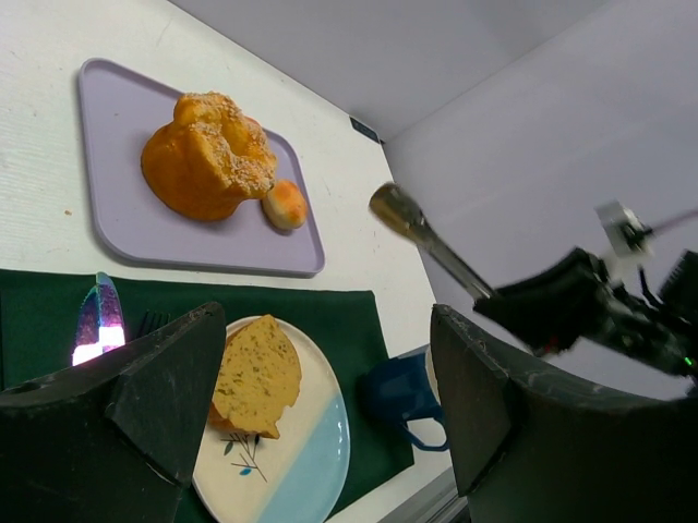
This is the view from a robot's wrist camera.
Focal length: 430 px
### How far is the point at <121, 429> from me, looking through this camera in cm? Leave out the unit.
7.8

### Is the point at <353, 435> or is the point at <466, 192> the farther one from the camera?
point at <466, 192>

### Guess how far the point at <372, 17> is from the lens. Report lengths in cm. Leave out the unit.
69.7

